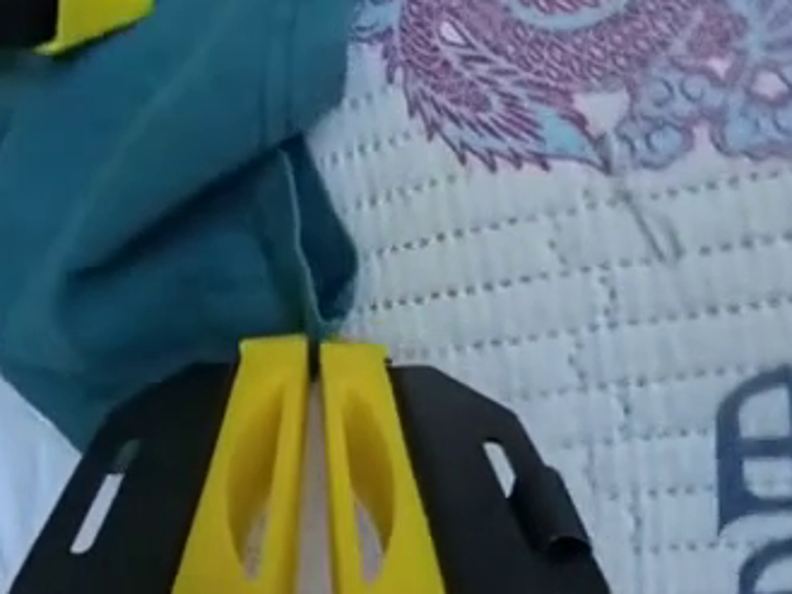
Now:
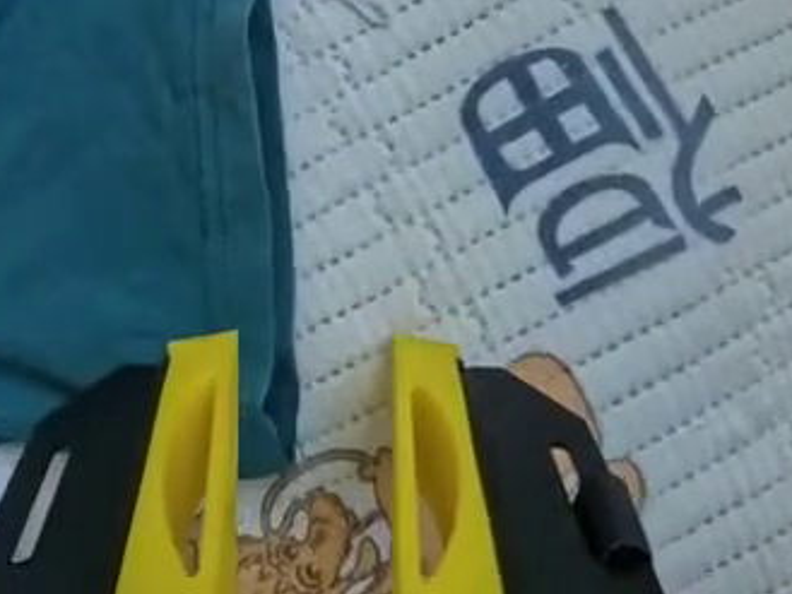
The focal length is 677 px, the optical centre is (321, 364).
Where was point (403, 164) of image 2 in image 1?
[632, 434]
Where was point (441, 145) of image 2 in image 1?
[682, 429]
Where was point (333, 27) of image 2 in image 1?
[612, 241]
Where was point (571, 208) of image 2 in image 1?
[786, 558]
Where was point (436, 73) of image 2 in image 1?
[712, 347]
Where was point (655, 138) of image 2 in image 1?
out of view
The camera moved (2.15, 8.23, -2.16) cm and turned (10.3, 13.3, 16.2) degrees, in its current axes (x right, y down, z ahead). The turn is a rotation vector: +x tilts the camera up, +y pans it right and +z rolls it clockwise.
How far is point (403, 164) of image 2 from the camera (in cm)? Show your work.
In image 1: (632, 434)
Lens distortion: too large to triangulate
Depth ≈ 17.9 cm
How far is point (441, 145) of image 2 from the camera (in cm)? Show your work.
In image 1: (682, 429)
Lens distortion: too large to triangulate
Depth ≈ 17.5 cm
